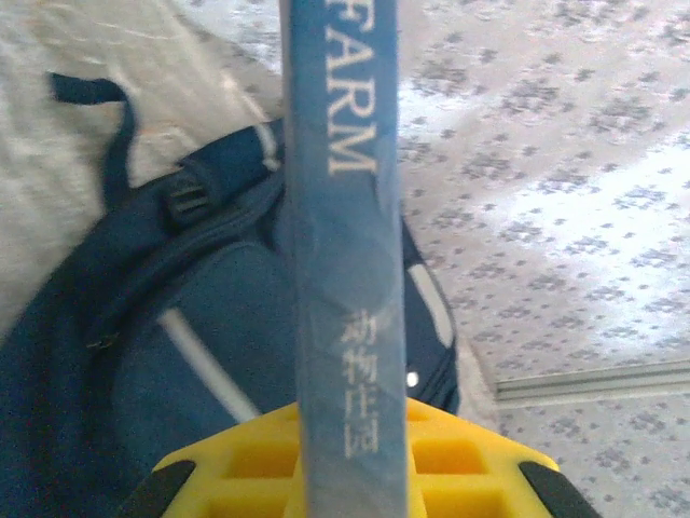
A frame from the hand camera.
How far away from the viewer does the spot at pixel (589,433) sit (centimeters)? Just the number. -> 78.6
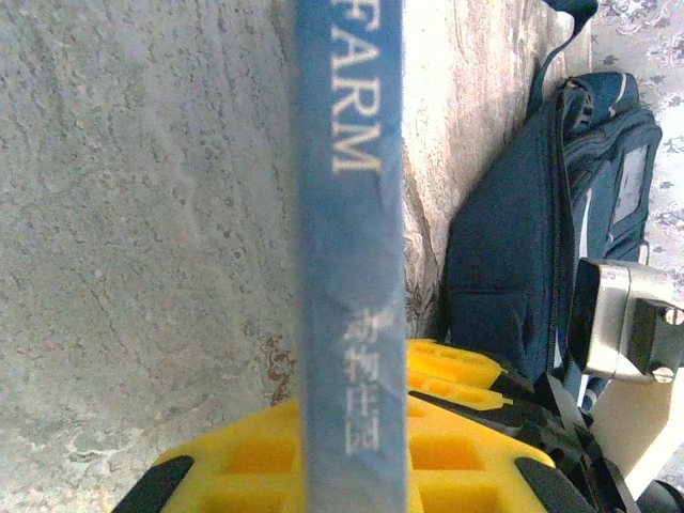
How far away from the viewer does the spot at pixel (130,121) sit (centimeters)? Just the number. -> 10.8
